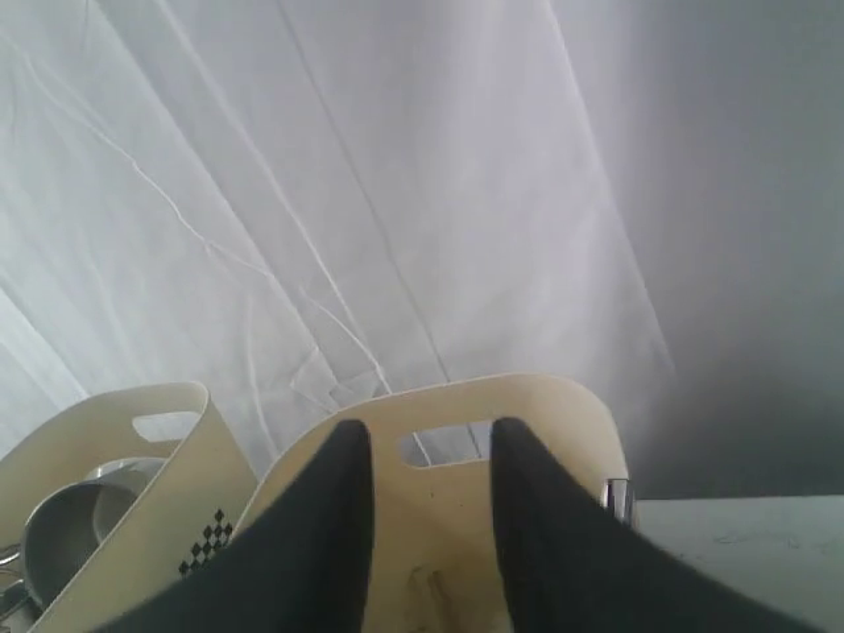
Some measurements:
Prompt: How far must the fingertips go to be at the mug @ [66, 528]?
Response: roughly 16.3 inches

